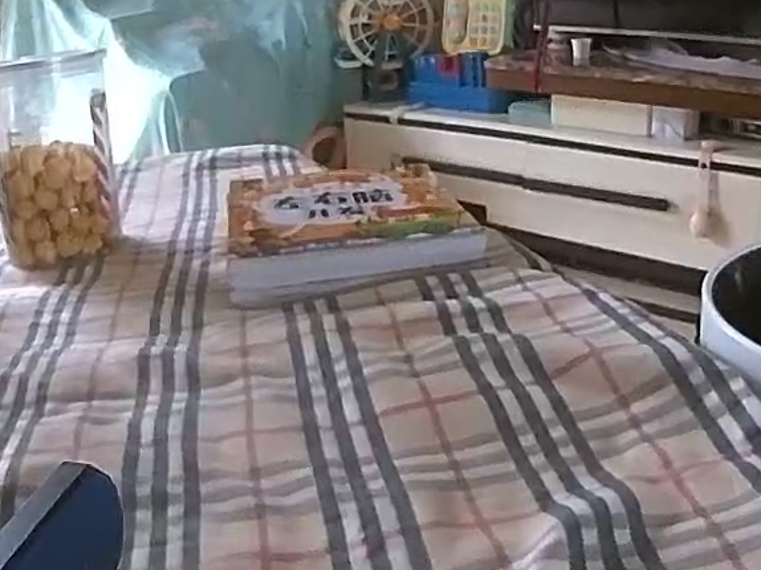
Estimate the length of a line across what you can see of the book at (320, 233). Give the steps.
True size ≈ 15.6 cm
Edges: (227, 245), (471, 216)
Size in pixels = √((471 − 227)² + (245 − 216)²) = 246 px
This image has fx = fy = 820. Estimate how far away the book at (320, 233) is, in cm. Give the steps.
Depth = focal length × true size ÷ size in pixels = 820 × 15.6 ÷ 246 = 52.0 cm
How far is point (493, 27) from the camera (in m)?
1.941
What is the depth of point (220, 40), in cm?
198.8
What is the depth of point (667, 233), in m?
1.596
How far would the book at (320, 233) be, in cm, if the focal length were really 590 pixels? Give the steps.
Depth = focal length × true size ÷ size in pixels = 590 × 15.6 ÷ 246 = 37.4 cm
